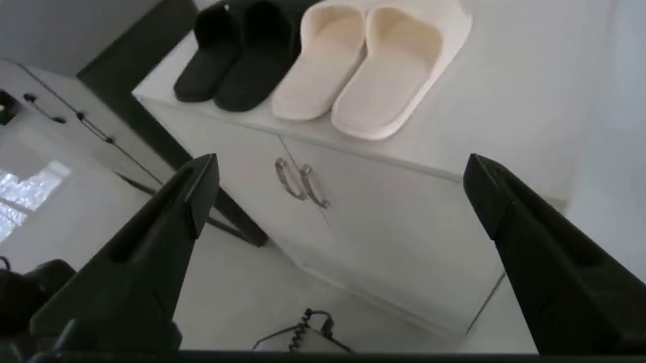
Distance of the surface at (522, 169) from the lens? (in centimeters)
32.8 centimeters or so.
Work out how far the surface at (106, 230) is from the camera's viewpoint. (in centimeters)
Estimated at 129.0 centimeters.
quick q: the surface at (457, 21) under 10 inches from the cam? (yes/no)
No.
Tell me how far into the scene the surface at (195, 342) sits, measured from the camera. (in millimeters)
995 millimeters from the camera.
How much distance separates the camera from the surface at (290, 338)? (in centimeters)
About 91.9 centimeters from the camera.
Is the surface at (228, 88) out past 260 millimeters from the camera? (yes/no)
Yes.
